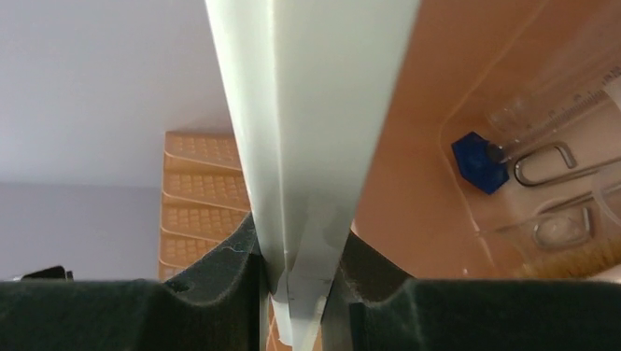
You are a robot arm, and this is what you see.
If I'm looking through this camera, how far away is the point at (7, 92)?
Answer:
56.9 cm.
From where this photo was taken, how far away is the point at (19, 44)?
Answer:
47.7 cm.
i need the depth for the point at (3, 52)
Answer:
48.8 cm.
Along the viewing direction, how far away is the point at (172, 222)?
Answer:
77.4 cm.
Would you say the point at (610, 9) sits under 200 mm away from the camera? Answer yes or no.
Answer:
No.
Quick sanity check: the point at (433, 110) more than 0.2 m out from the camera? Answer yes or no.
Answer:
Yes.
